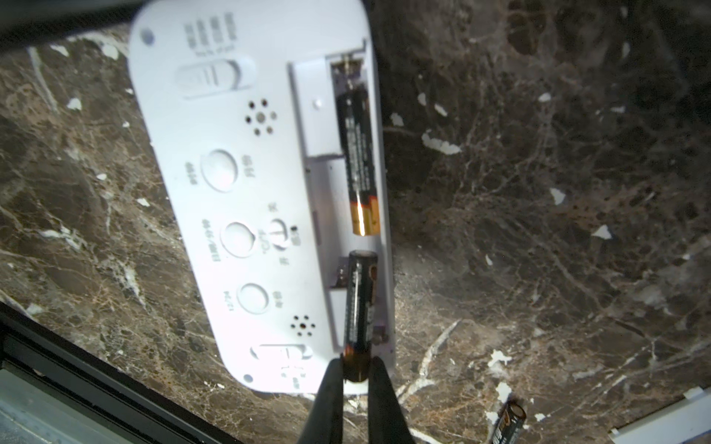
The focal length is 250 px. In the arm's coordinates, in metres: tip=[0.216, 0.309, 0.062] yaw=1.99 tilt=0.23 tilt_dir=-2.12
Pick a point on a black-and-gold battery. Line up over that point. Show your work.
Black-and-gold battery: pixel (509, 426)
Going straight down, the gripper lands at: (353, 370)
Offset right in the picture ≈ 0.086 m
Offset up in the picture ≈ -0.069 m
Picture right, in the arm's axes = (cos(yaw), sin(yaw)) = (cos(1.99), sin(1.99)) = (-0.407, 0.913)
Picture up, in the arm's axes = (-sin(yaw), cos(yaw)) = (-0.913, -0.407)
Move = offset right × picture right + offset up × picture up = 0.086 × (-0.407, 0.913) + (-0.069) × (-0.913, -0.407) = (0.028, 0.107) m
New position = tip + move = (0.216, 0.309) + (0.028, 0.107) = (0.244, 0.416) m
Length of the move = √(0.028² + 0.107²) = 0.111 m
Already lined up (within 0.02 m)? 0.111 ≥ 0.02, so no
